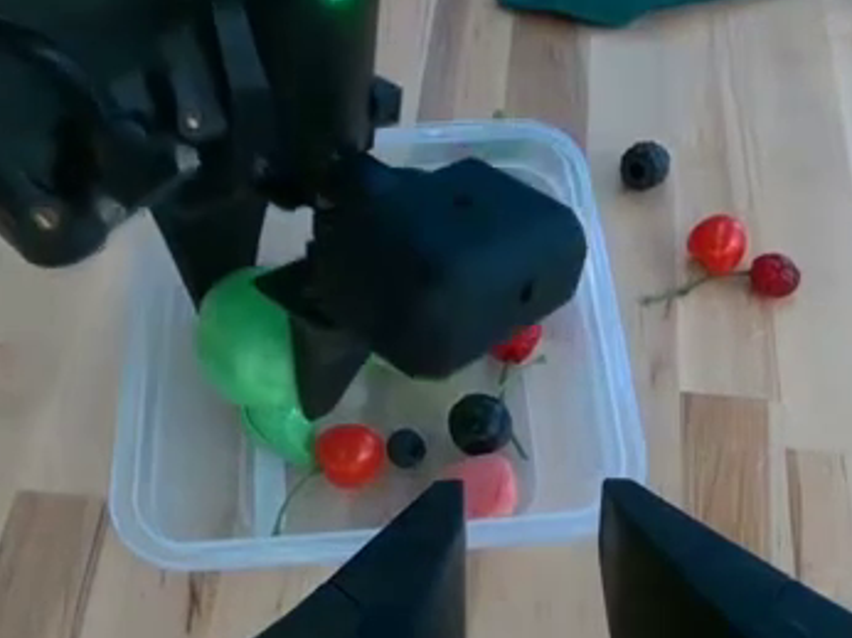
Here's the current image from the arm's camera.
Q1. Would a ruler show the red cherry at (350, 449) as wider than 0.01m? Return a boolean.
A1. true

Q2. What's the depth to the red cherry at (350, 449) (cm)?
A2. 31cm from the camera.

